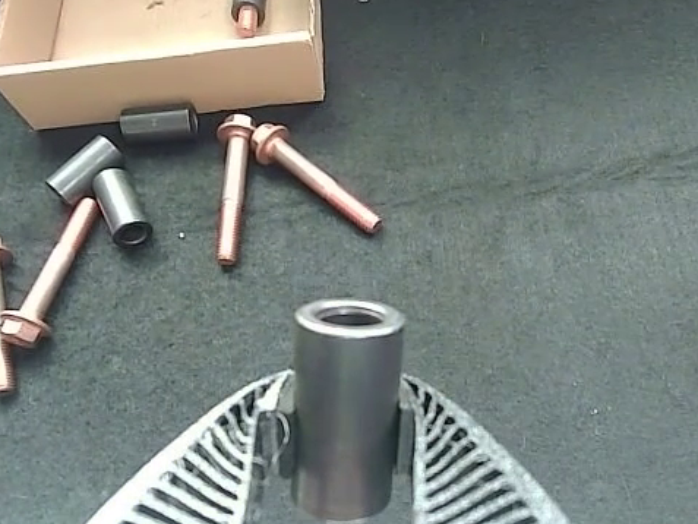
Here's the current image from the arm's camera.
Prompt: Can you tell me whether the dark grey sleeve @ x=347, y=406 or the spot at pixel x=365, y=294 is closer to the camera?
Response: dark grey sleeve @ x=347, y=406

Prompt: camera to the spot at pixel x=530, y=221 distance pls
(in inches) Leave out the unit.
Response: 11.9

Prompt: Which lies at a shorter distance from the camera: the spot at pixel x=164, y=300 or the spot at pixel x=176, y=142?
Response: spot at pixel x=164, y=300

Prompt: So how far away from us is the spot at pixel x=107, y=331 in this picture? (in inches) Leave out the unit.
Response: 11.9

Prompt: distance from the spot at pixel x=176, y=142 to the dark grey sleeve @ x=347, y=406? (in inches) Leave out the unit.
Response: 10.6

